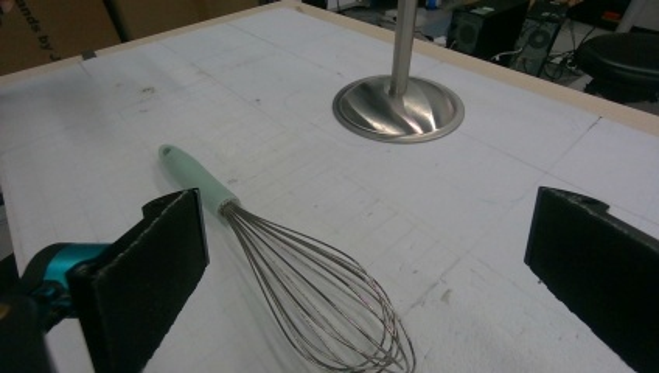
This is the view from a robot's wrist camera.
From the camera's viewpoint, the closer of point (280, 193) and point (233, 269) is point (233, 269).
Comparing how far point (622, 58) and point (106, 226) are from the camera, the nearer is point (106, 226).
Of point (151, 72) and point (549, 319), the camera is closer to point (549, 319).
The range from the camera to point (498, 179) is 291 millimetres.
